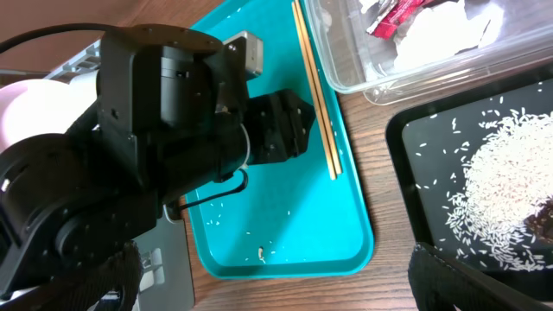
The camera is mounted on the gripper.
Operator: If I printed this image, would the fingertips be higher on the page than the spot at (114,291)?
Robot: yes
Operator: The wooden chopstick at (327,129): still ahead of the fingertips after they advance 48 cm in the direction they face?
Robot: no
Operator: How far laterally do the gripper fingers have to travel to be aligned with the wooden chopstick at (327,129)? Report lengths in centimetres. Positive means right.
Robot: +6.5
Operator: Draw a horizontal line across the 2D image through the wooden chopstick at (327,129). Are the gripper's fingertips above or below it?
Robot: below
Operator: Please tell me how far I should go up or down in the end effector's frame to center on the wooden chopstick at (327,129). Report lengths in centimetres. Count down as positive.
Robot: +4.7
